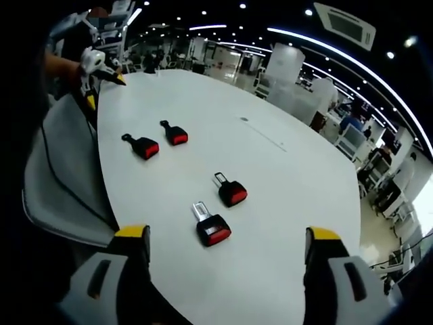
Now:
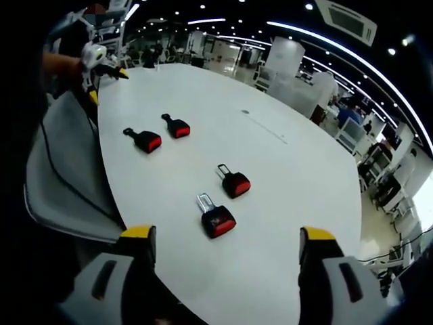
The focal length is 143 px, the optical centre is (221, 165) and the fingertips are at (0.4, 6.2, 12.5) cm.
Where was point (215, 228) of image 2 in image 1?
[210, 236]
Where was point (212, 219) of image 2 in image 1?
[207, 228]
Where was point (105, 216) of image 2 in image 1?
[102, 221]
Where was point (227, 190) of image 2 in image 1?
[223, 199]
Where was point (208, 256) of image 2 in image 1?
[203, 264]
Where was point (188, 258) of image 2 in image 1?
[183, 265]
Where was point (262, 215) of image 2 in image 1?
[259, 224]
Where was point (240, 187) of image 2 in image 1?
[236, 196]
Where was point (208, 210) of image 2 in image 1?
[204, 219]
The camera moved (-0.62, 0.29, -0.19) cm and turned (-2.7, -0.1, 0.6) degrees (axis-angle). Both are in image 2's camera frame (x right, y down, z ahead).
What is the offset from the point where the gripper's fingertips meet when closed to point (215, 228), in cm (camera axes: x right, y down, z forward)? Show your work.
In image 1: (210, 236)
Lens distortion: small
Without the rotation = (210, 236) rotated by (2.7, 0.1, -0.6) degrees = (211, 228)
Disparity in x = 211 - 215 = -4 px, too small to triangulate
Depth by eye ~ 22.5 cm
Right of the camera ~ -1.0 cm
Down from the camera ~ 10.5 cm
Offset = (right, down, depth) - fingertips = (-1.0, 10.5, 22.5) - (0.4, 6.2, 12.5) = (-1.4, 4.3, 10.0) cm
If I closed now, would that point be between the fingertips? no
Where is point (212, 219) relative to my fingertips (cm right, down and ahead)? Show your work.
In image 1: (207, 228)
Lens distortion: small
Without the rotation = (207, 228) rotated by (2.7, 0.1, -0.6) degrees = (208, 220)
Disparity in x = 208 - 212 = -4 px, too small to triangulate
Depth by eye ~ 23.4 cm
Right of the camera ~ -1.6 cm
Down from the camera ~ 9.3 cm
Offset = (right, down, depth) - fingertips = (-1.6, 9.3, 23.4) - (0.4, 6.2, 12.5) = (-2.0, 3.1, 10.9) cm
If I closed now, would that point be between the fingertips? no
